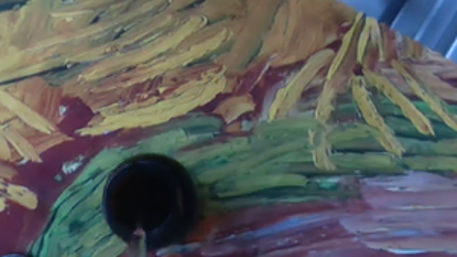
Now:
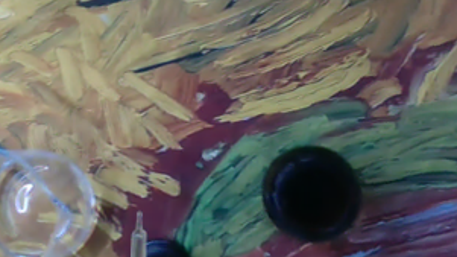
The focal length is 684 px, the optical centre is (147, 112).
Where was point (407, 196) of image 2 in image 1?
[259, 211]
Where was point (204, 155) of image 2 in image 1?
[64, 168]
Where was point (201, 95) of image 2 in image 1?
[63, 108]
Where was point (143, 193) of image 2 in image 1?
[0, 206]
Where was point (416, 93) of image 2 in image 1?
[268, 110]
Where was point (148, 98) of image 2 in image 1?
[10, 110]
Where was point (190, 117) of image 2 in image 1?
[51, 130]
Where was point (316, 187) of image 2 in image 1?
[145, 189]
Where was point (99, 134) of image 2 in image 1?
out of view
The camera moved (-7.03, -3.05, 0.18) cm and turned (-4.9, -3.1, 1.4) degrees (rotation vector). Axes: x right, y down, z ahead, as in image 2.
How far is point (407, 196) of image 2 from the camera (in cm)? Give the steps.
In image 1: (259, 211)
Lens distortion: small
Without the rotation = (259, 211) rotated by (4.9, 3.1, -1.4) degrees = (298, 149)
Parallax in x = 298 - 407 = -109 px
Pixels from centre = 298 - 147 = 151 px
Depth = (focal length * move right - pixels from centre * move ahead) / parallax = (684 * (-7.03) - 151 * 0.18) / (-109) = (-4808.52 - 27.18) / (-109) = -4835.7 / (-109) = 44.4 cm
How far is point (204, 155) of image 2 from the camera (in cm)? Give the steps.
In image 1: (64, 168)
Lens distortion: small
Without the rotation = (64, 168) rotated by (4.9, 3.1, -1.4) degrees = (102, 111)
Parallax in x = 102 - 204 = -102 px
Pixels from centre = 102 - 147 = -45 px
Depth = (focal length * move right - pixels from centre * move ahead) / parallax = (684 * (-7.03) - (-45) * 0.18) / (-102) = (-4808.52 - (-8.1)) / (-102) = -4800.42 / (-102) = 47.1 cm
